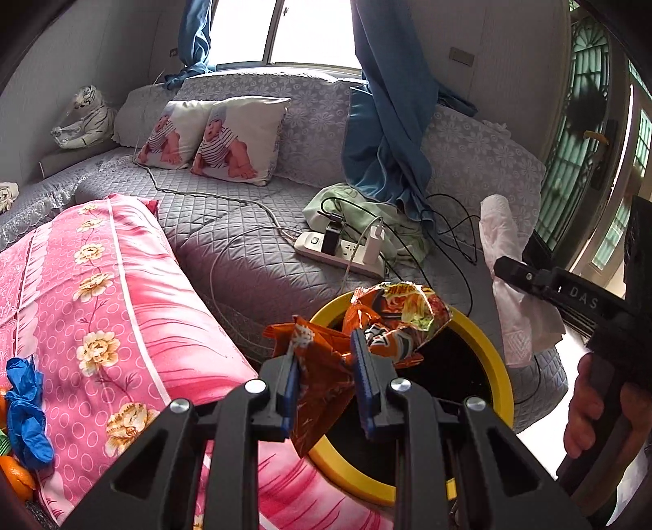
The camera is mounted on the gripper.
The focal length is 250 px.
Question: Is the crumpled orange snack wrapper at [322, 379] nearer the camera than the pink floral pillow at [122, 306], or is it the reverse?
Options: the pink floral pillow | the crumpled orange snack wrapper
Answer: the crumpled orange snack wrapper

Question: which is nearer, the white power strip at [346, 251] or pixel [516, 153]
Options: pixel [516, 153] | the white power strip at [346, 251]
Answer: the white power strip at [346, 251]

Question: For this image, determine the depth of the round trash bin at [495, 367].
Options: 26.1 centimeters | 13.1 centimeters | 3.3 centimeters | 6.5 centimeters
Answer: 26.1 centimeters

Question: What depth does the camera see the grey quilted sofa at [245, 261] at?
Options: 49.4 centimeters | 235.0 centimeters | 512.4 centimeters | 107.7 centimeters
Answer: 49.4 centimeters

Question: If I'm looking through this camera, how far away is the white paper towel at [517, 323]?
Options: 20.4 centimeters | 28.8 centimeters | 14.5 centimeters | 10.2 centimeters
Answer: 14.5 centimeters

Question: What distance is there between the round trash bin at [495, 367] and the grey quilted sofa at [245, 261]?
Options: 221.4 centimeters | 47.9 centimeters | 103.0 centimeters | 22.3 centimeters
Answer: 47.9 centimeters

